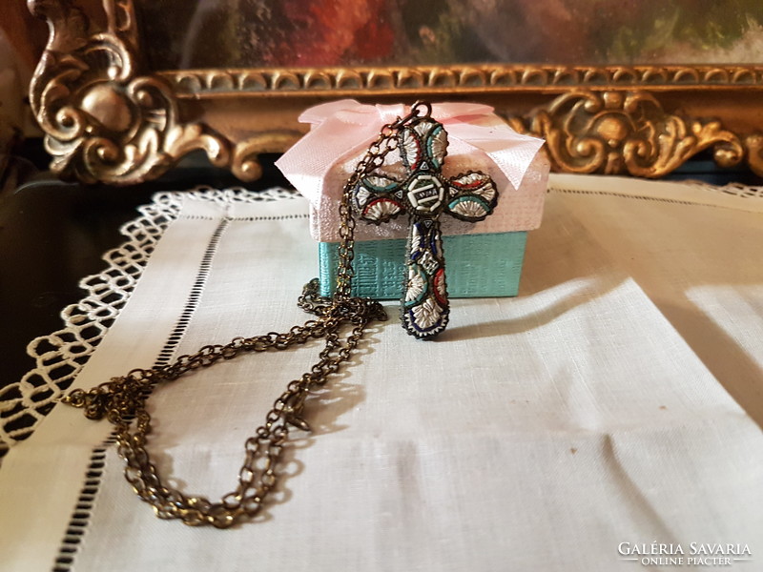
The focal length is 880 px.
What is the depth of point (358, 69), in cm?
24.0
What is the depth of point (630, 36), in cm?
24.1
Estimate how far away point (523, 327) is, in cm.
18.2
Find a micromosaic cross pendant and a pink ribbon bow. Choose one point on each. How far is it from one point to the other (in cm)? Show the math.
Micromosaic cross pendant: pixel (423, 216), depth ≈ 17.5 cm
Pink ribbon bow: pixel (369, 120), depth ≈ 19.9 cm
Offset across the image ≈ 2.6 cm
Depth offset = 19.9 - 17.5 = 2.4 cm
Distance = sqrt(offset across the image^2 + depth offset^2) = sqrt(2.6^2 + 2.4^2) = 3.5 cm
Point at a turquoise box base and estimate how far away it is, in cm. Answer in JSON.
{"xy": [461, 265], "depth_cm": 19.1}
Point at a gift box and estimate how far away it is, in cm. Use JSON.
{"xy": [385, 243], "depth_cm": 18.7}
